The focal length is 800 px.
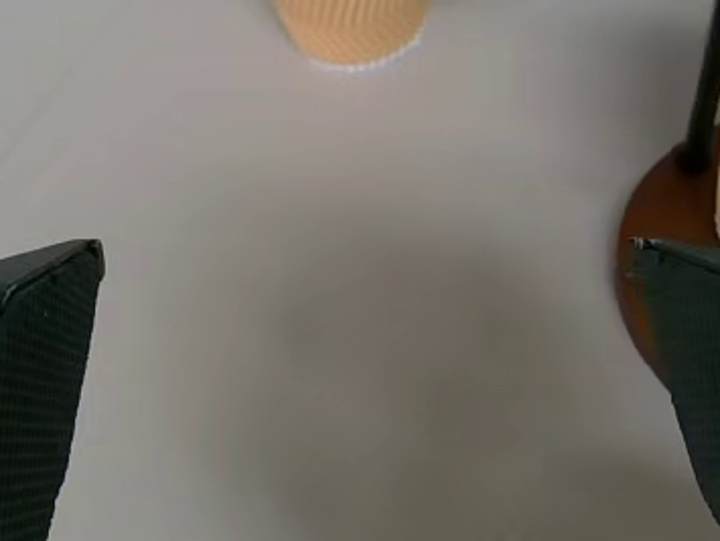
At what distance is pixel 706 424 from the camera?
9.4 cm

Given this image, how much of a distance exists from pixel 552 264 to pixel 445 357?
0.145 ft

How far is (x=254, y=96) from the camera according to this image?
12.18 inches

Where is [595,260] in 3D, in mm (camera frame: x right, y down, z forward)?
(70, -3, 247)

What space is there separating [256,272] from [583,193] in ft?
0.354

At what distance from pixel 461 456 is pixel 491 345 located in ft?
0.112

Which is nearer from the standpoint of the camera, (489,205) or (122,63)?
(489,205)

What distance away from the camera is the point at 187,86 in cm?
32.0

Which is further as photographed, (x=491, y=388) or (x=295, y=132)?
(x=295, y=132)

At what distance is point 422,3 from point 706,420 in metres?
0.232

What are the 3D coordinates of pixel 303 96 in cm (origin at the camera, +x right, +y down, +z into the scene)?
(-2.2, -6.7, 30.4)

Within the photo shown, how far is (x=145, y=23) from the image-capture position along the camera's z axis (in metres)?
0.344

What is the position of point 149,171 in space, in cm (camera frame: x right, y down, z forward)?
(-8.1, -3.8, 30.1)

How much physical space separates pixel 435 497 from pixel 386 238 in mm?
85

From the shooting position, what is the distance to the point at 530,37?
0.970ft

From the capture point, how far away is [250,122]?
0.995 feet

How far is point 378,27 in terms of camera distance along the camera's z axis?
0.285 m

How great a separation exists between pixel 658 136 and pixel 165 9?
21.4 cm

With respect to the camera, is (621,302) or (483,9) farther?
(483,9)

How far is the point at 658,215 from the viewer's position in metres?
0.242

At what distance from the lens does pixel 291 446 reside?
0.761 ft
